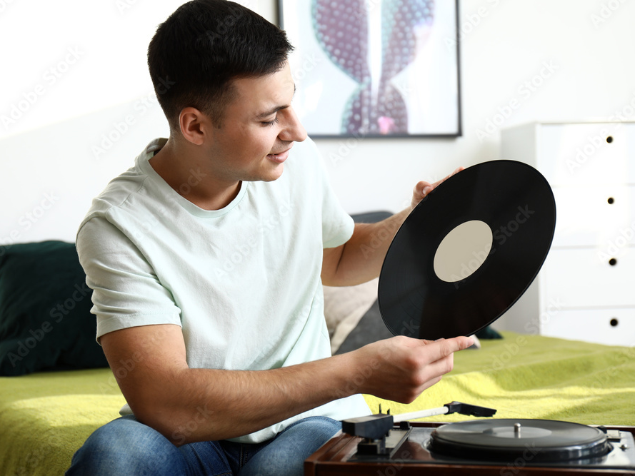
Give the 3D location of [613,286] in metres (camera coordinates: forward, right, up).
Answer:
(2.85, 1.20, -0.20)

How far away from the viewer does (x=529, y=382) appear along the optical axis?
1886 mm

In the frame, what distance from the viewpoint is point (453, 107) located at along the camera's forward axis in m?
3.08

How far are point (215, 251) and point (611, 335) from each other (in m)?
2.22

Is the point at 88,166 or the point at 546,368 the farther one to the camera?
the point at 88,166

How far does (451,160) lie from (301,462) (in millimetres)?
2310

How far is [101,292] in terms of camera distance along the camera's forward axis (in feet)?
3.46

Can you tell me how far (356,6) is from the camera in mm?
2941

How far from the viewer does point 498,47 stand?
3.13 metres

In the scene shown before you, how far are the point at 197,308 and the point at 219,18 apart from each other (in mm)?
466

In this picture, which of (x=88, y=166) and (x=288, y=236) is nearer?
(x=288, y=236)

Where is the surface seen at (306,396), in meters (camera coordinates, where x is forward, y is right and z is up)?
(0.98, -0.02, -0.22)

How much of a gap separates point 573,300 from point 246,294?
2026mm

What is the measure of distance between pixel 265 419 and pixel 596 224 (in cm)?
221

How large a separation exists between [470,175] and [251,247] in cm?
41

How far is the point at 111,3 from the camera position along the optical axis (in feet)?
8.65

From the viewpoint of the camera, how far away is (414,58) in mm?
3010

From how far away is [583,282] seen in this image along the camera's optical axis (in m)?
2.83

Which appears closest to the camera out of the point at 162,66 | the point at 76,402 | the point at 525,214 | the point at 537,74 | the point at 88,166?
the point at 525,214

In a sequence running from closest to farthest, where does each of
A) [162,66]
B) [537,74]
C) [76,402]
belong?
[162,66]
[76,402]
[537,74]

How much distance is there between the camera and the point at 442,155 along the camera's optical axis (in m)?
3.09

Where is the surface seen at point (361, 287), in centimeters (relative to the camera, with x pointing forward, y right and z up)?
(241, 15, -17)

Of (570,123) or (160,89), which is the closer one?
(160,89)
